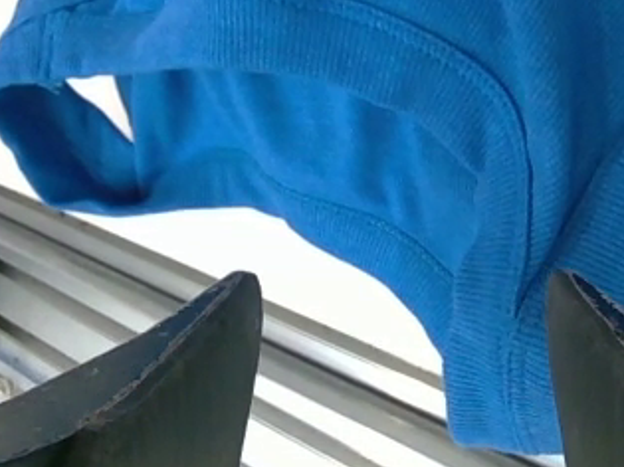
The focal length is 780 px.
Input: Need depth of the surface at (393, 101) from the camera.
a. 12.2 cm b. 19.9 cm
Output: b
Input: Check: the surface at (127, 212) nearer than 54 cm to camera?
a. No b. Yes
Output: b
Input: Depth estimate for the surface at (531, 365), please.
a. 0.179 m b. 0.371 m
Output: a
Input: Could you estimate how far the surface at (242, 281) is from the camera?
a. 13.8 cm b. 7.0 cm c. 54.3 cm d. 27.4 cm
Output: a
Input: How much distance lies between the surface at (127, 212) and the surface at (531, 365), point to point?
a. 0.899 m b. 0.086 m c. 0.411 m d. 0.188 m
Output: d
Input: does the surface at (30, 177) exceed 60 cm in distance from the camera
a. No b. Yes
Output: a
